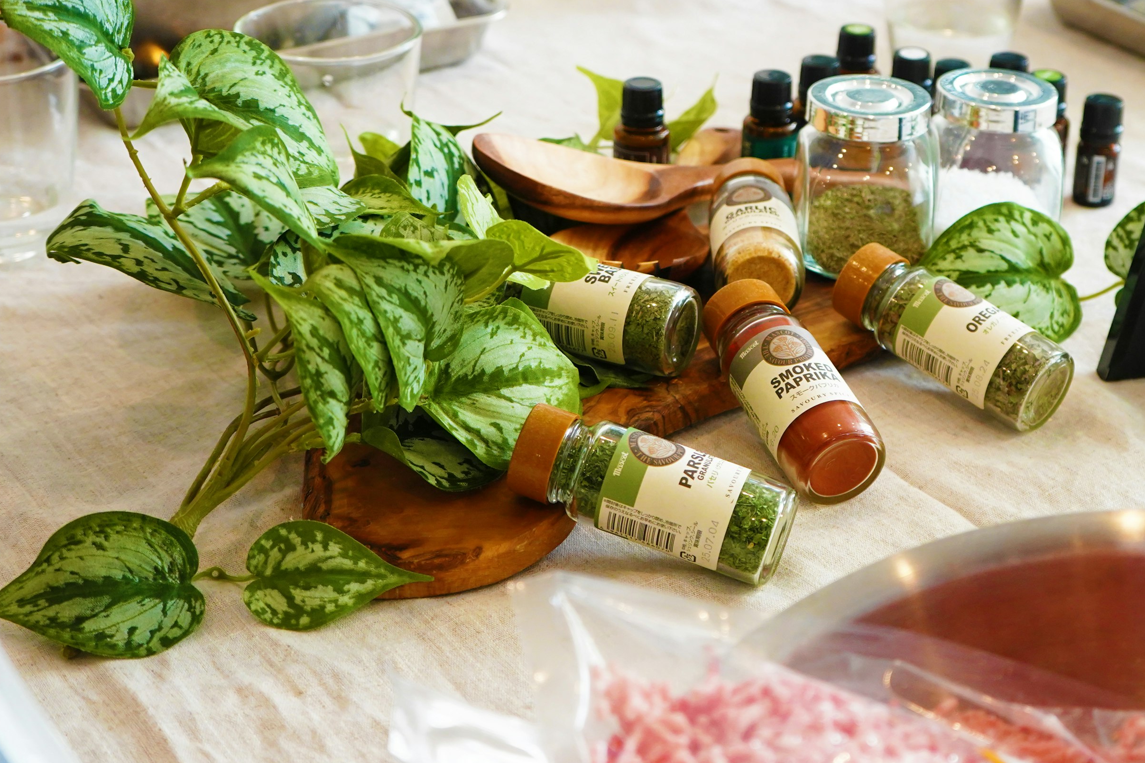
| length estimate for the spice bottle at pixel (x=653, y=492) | 11.7 centimetres |
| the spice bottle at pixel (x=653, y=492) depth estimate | 82.3 centimetres |
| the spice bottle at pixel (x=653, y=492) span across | 4.3 centimetres |
